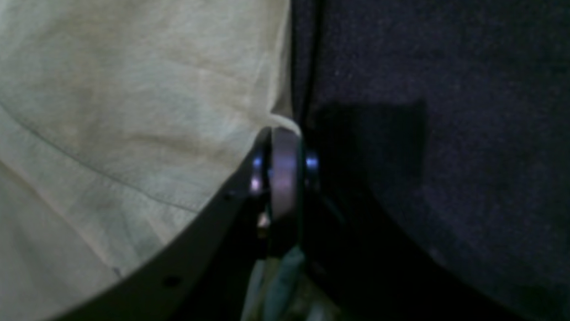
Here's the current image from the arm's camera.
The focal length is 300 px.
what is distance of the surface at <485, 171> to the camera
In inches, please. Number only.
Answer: 4.3
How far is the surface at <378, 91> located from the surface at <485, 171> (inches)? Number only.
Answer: 2.0
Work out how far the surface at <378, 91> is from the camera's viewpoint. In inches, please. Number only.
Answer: 4.4
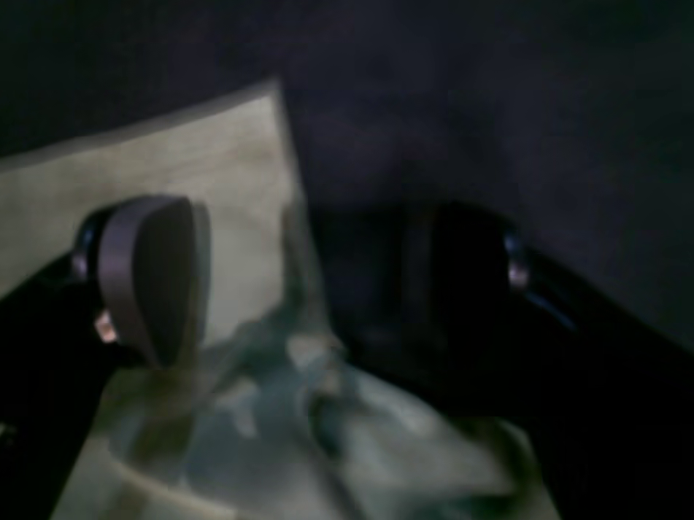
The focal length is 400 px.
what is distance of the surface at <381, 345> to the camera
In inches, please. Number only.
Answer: 5.2
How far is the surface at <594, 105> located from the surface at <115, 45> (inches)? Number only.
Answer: 5.6
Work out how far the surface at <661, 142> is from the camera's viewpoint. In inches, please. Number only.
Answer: 4.9
